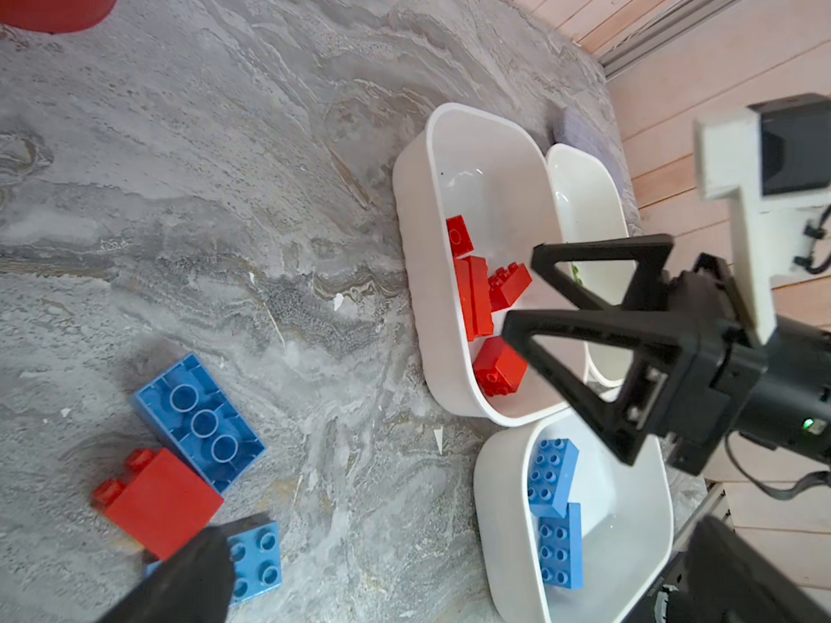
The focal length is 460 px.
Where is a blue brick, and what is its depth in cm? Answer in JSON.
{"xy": [183, 404], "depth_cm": 23.5}
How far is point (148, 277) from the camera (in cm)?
25.4
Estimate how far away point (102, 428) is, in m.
0.226
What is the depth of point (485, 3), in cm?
58.5
